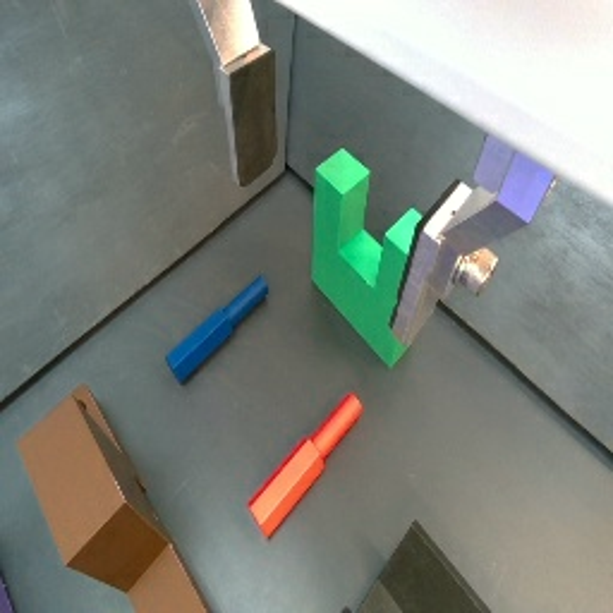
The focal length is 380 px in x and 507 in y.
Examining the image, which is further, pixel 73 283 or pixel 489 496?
pixel 73 283

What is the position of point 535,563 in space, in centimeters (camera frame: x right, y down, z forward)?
(16.1, 13.1, 25.4)

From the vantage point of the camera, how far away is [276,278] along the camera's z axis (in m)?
0.369

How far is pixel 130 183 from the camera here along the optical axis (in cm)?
34.3

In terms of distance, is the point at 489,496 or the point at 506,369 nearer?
the point at 489,496

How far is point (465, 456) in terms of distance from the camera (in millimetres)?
288

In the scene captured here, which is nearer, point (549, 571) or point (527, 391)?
point (549, 571)

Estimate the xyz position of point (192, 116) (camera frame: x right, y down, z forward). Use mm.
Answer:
(-106, -144, 371)

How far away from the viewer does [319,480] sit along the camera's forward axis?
0.281 m

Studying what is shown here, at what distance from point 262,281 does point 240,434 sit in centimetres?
10.6

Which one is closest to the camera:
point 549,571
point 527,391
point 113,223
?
point 549,571

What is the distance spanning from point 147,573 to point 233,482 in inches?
2.89

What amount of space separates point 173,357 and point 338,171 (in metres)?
0.172

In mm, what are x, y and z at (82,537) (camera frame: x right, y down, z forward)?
(-98, 78, 168)

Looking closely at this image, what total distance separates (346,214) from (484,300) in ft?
0.455

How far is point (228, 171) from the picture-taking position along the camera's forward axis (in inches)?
15.59

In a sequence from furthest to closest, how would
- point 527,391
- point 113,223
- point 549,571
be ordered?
point 113,223
point 527,391
point 549,571

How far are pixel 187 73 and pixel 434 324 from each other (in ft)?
0.979

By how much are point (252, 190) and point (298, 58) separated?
126 millimetres

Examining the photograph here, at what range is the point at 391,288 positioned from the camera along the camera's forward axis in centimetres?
27.6

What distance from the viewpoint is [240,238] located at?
393 millimetres

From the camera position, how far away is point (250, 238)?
393 mm

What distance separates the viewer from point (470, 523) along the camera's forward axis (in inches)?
10.48
